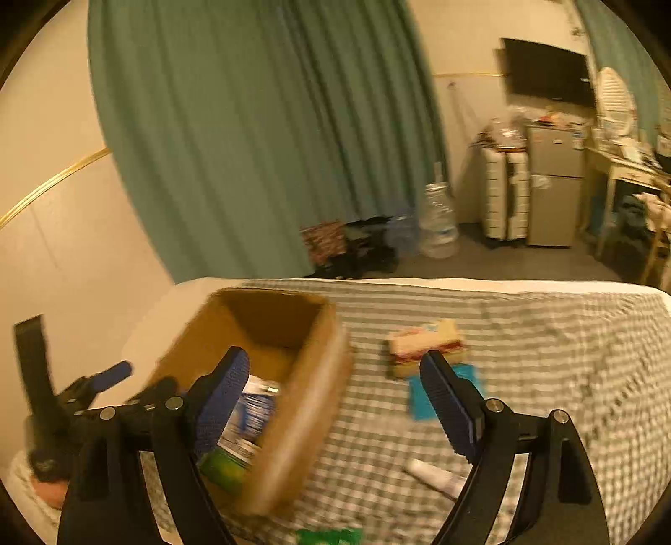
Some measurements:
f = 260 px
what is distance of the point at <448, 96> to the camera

128.1 centimeters

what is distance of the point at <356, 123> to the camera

168.4 centimeters

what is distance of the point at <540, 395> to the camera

23.5 centimeters

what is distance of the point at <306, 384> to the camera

24.3 centimeters

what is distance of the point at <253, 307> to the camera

40.2 centimeters

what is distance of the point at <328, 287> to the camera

51.6 centimeters

